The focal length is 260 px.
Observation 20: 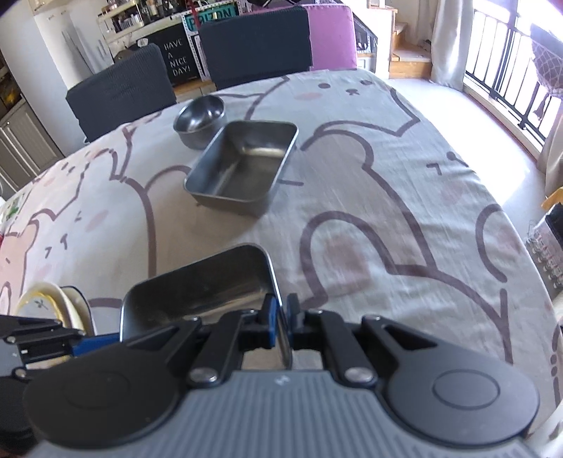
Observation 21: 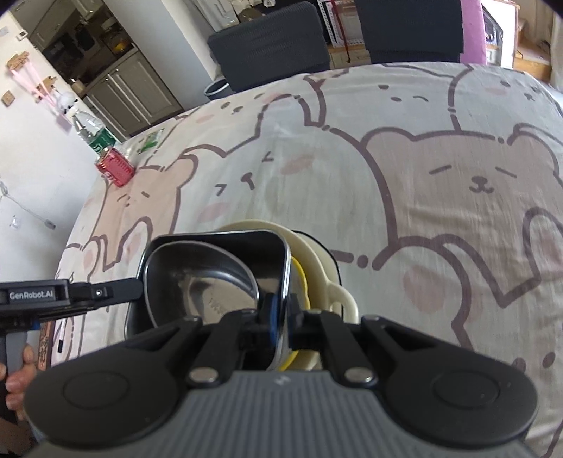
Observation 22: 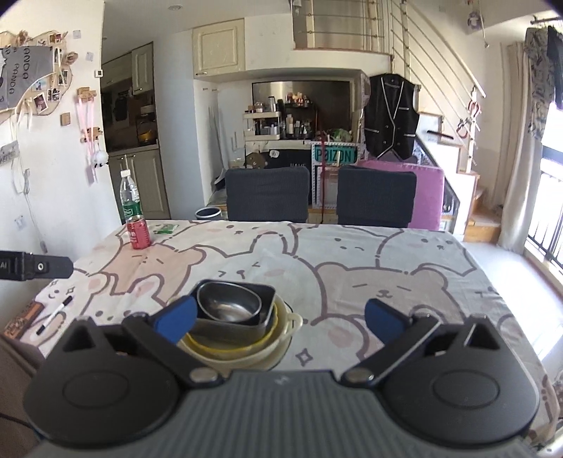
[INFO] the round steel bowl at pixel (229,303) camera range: 41.3 cm
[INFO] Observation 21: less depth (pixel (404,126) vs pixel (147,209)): pixel (404,126)
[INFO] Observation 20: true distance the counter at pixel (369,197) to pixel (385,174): 4.7 cm
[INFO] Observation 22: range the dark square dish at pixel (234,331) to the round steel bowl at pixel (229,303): 8.3 cm
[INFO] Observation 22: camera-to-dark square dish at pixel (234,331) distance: 33.5 cm
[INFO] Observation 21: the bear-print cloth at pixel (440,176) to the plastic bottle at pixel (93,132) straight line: 72.5 cm
